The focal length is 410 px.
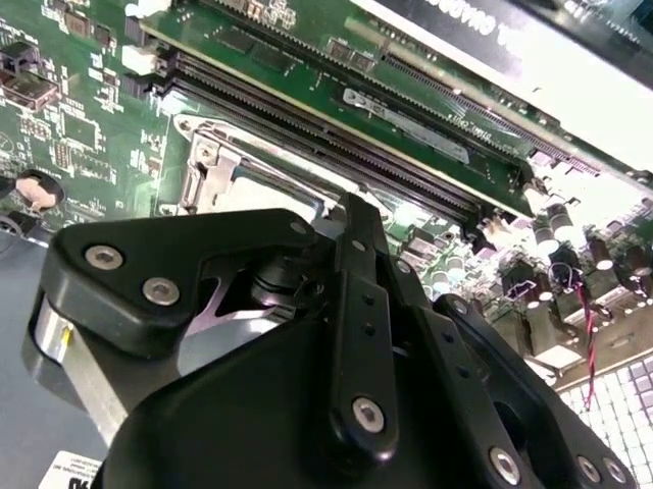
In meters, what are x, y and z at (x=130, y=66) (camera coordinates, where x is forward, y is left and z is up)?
(0.137, 0.067, 0.060)

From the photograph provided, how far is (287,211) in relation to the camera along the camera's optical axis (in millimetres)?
122

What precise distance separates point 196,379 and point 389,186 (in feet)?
0.418

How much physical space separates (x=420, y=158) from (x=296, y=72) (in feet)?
0.160

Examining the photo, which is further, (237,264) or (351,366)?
(237,264)

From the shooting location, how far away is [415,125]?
0.140m

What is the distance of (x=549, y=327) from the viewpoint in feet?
0.649

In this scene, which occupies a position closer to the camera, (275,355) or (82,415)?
(275,355)

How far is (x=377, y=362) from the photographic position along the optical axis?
0.244ft

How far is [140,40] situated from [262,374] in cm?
11.8

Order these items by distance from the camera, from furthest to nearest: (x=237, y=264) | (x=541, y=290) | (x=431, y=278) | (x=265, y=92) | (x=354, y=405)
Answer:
(x=431, y=278)
(x=541, y=290)
(x=265, y=92)
(x=237, y=264)
(x=354, y=405)

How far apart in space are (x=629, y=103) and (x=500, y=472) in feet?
0.215

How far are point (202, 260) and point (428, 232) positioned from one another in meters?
0.131

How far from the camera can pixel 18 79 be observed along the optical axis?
163mm

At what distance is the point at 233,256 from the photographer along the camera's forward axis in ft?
0.305

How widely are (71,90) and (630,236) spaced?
24.9cm

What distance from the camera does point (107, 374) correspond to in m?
0.067

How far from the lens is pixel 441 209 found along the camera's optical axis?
0.573 ft

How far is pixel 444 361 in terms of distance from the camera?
0.083 meters

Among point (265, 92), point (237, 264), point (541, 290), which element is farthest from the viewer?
point (541, 290)

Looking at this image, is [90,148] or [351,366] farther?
[90,148]

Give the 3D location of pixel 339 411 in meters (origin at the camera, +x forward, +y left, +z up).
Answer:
(0.061, -0.002, -0.026)

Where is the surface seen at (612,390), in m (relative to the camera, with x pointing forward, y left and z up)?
(0.265, -0.191, -0.100)
